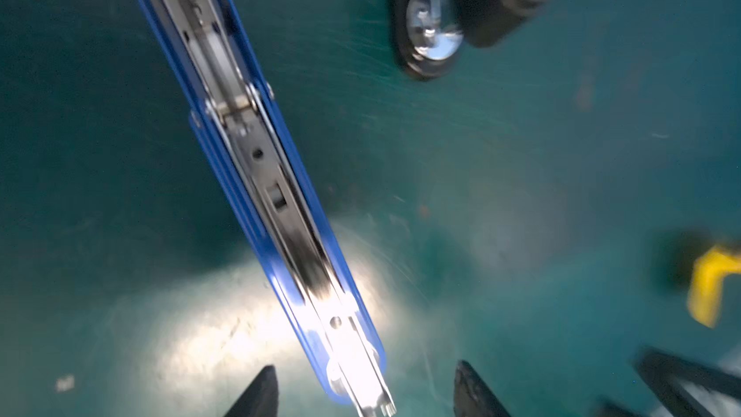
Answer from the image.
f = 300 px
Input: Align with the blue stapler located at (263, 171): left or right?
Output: left
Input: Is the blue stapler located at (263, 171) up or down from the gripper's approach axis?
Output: up
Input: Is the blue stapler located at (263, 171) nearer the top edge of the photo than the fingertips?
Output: yes
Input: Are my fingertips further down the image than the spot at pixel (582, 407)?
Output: no
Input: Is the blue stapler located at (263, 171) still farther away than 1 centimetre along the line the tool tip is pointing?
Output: yes
